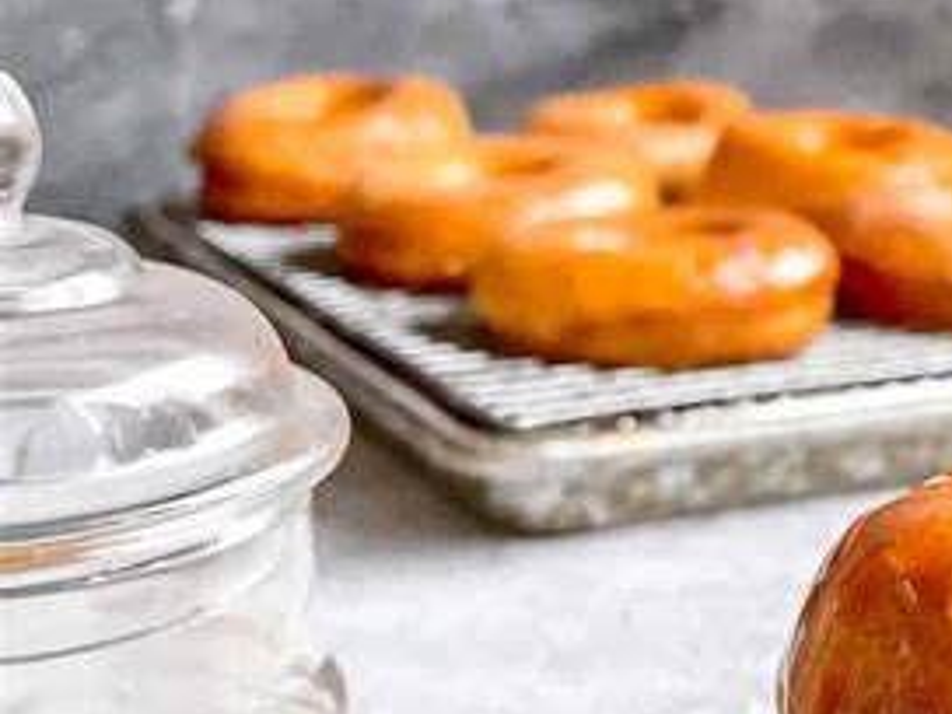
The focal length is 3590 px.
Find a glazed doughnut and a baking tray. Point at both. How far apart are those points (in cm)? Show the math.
Glazed doughnut: at (659, 288), depth ≈ 89.6 cm
Baking tray: at (712, 414), depth ≈ 87.1 cm
Difference in the image plane ≈ 3.4 cm
Depth difference = 89.6 − 87.1 = 2.5 cm
Total distance = √(difference in the image plane² + depth difference²) = √(3.4² + 2.5²) = 4.2 cm
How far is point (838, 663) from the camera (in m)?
0.55
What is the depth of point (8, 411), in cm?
58.1
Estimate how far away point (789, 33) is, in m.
1.14
